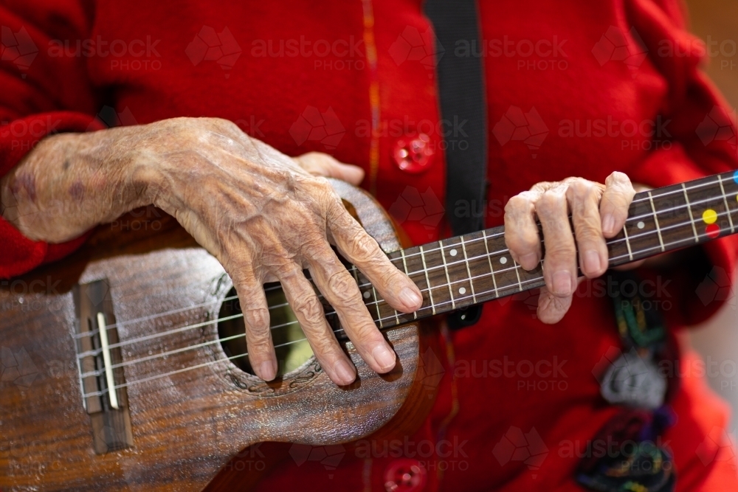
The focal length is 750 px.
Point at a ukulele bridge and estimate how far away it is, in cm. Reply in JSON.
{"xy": [101, 368], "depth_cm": 42.4}
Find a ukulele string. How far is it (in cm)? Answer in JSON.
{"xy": [405, 257], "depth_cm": 40.1}
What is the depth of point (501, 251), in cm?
39.5
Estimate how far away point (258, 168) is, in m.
0.399
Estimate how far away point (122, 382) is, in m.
0.422
